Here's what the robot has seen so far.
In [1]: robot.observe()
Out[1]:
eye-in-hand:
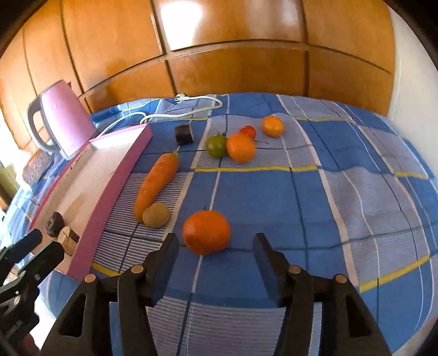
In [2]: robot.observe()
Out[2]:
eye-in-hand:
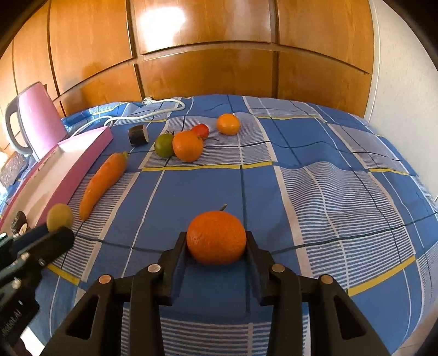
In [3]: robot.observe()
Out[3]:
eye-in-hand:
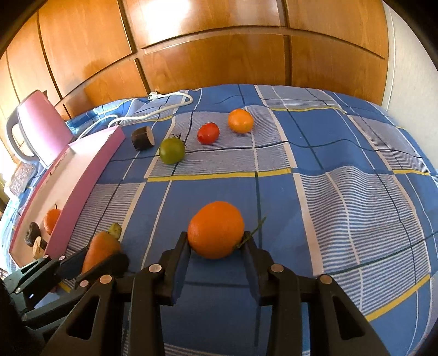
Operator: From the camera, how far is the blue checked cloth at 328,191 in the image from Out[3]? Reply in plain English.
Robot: Roughly 0.13 m from the viewpoint.
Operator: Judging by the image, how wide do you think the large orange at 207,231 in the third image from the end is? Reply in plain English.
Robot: Close to 0.04 m.
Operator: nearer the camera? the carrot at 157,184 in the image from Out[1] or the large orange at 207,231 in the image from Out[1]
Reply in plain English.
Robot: The large orange is nearer the lens.
